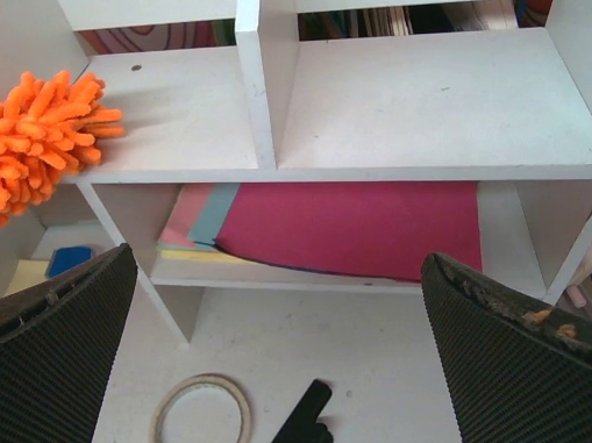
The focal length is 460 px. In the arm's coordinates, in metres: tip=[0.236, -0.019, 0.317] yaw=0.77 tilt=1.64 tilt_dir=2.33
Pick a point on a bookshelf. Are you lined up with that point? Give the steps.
Bookshelf: pixel (541, 114)
Spot straight below the gripper: (299, 352)
Error right in the picture: about 0.148 m
Error up in the picture: about 0.139 m
Picture right, in the arm's axes = (cos(yaw), sin(yaw)) = (cos(0.77), sin(0.77)) = (0.718, 0.696)
Picture up, in the arm's axes = (-sin(yaw), cos(yaw)) = (-0.696, 0.718)
Move = error right * picture right + error up * picture up = 0.148 * (0.718, 0.696) + 0.139 * (-0.696, 0.718) = (0.010, 0.203) m
New position = tip + move = (0.236, -0.019) + (0.010, 0.203) = (0.246, 0.184) m
Distance to move = sqrt(0.010^2 + 0.203^2) = 0.203 m
Lined up (within 0.02 m)? 0.203 >= 0.02, so no
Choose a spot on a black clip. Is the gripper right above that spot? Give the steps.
Black clip: pixel (302, 440)
Spot straight below the gripper: (299, 352)
Error right in the picture: about -0.022 m
Error up in the picture: about 0.036 m (as if seen from straight overhead; perspective puts the point's pixel below the landing spot)
Picture right, in the arm's axes = (cos(yaw), sin(yaw)) = (cos(0.77), sin(0.77)) = (0.718, 0.696)
Picture up, in the arm's axes = (-sin(yaw), cos(yaw)) = (-0.696, 0.718)
Move = error right * picture right + error up * picture up = -0.022 * (0.718, 0.696) + 0.036 * (-0.696, 0.718) = (-0.041, 0.011) m
New position = tip + move = (0.236, -0.019) + (-0.041, 0.011) = (0.195, -0.008) m
Distance to move = sqrt((-0.041)^2 + 0.011^2) = 0.042 m
Lined up (within 0.02 m)? 0.042 >= 0.02, so no
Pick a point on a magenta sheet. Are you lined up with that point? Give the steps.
Magenta sheet: pixel (357, 229)
Spot straight below the gripper: (299, 352)
Error right in the picture: about 0.039 m
Error up in the picture: about 0.158 m
Picture right, in the arm's axes = (cos(yaw), sin(yaw)) = (cos(0.77), sin(0.77)) = (0.718, 0.696)
Picture up, in the arm's axes = (-sin(yaw), cos(yaw)) = (-0.696, 0.718)
Move = error right * picture right + error up * picture up = 0.039 * (0.718, 0.696) + 0.158 * (-0.696, 0.718) = (-0.082, 0.141) m
New position = tip + move = (0.236, -0.019) + (-0.082, 0.141) = (0.154, 0.122) m
Distance to move = sqrt((-0.082)^2 + 0.141^2) = 0.163 m
Lined up (within 0.02 m)? 0.163 >= 0.02, so no
